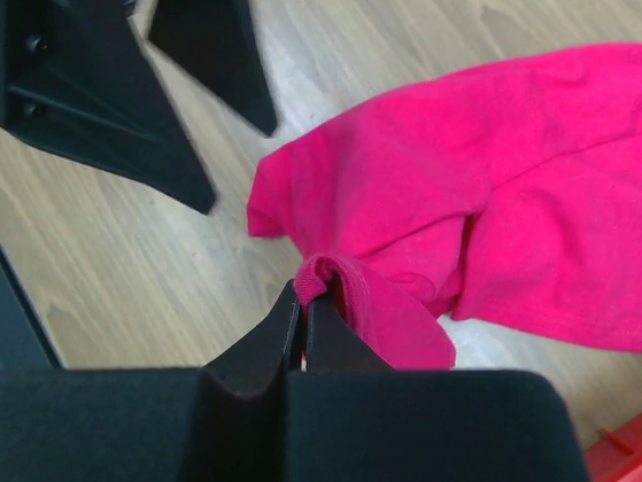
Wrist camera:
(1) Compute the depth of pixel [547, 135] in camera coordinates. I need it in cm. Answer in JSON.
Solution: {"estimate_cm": 33.1}
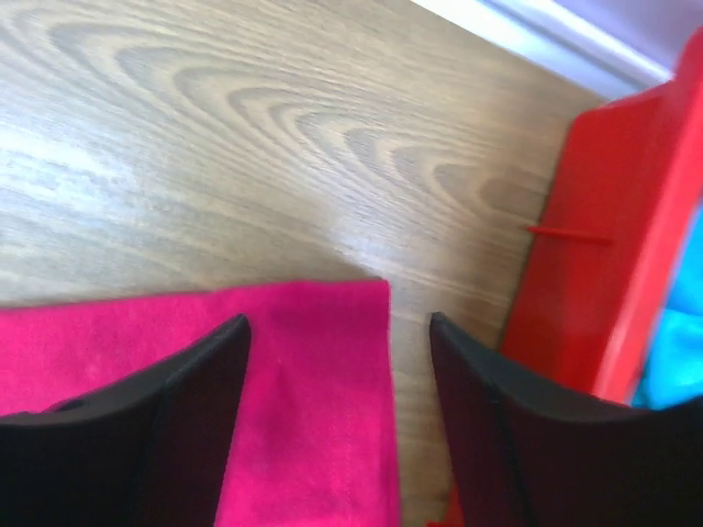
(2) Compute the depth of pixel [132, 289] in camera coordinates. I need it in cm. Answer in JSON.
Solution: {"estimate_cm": 16.4}
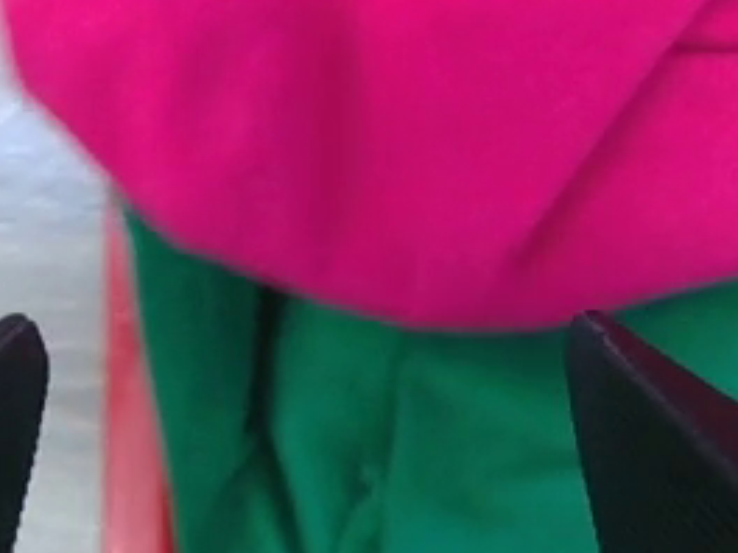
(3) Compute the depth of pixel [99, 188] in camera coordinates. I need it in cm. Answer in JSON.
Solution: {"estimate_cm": 28.3}
